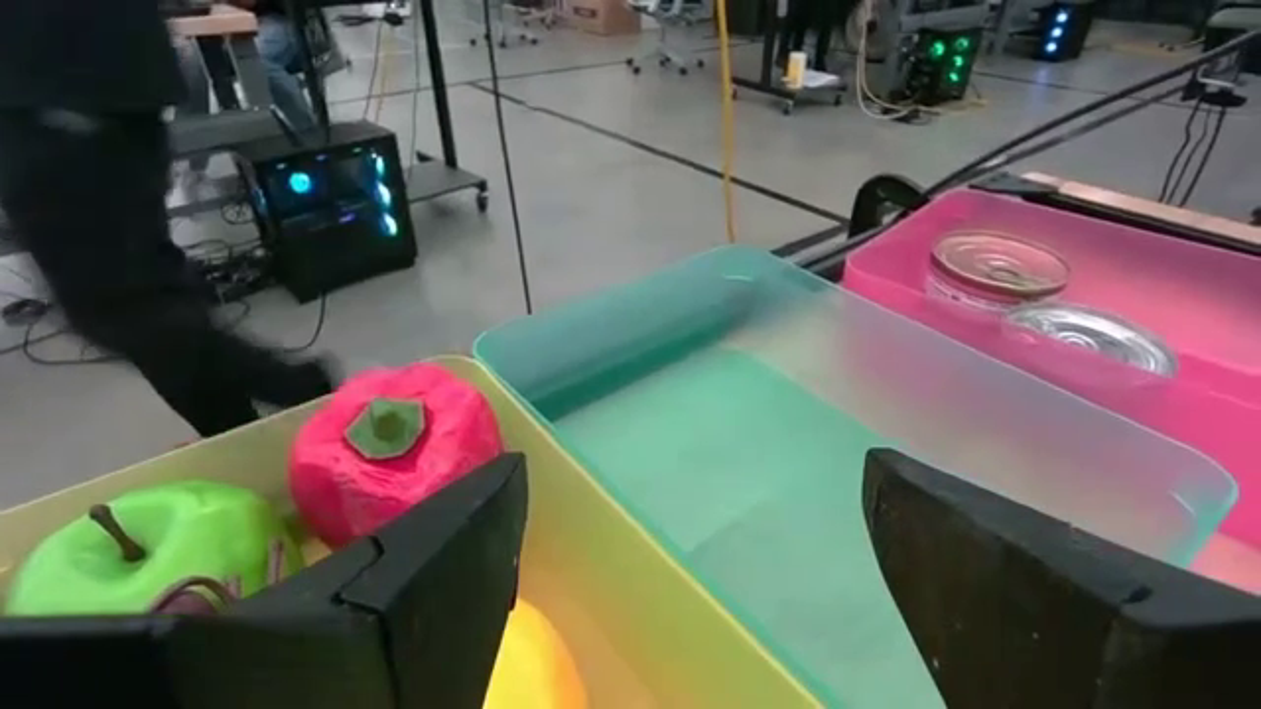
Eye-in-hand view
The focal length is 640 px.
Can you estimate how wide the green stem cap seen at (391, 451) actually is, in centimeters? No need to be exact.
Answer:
3 centimeters
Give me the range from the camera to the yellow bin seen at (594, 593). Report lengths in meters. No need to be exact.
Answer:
Somewhere near 0.24 meters.
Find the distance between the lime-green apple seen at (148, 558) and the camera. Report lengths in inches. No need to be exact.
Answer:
Estimated at 7 inches.
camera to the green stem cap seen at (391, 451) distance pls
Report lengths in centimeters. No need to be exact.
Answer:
Its depth is about 22 centimeters.
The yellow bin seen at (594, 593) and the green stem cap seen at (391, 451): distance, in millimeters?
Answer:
Somewhere around 90 millimeters.
